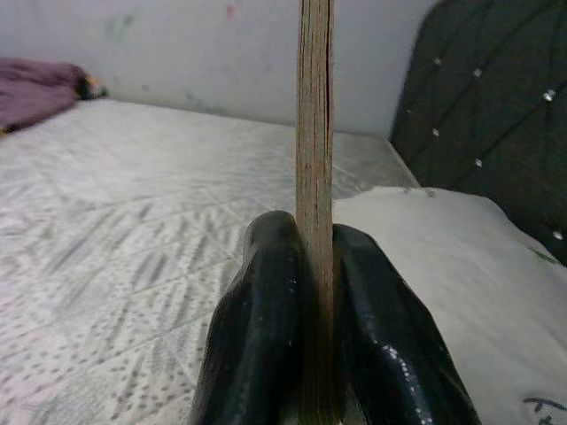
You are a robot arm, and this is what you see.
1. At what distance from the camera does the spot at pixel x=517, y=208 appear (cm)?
68.3 cm
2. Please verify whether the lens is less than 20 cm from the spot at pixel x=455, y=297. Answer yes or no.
No
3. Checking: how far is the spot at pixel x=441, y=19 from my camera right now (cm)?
112.7 cm
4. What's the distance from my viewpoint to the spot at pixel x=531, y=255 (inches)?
20.3 in
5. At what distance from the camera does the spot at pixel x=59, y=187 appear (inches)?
33.2 in
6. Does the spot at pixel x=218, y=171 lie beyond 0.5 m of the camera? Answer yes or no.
Yes
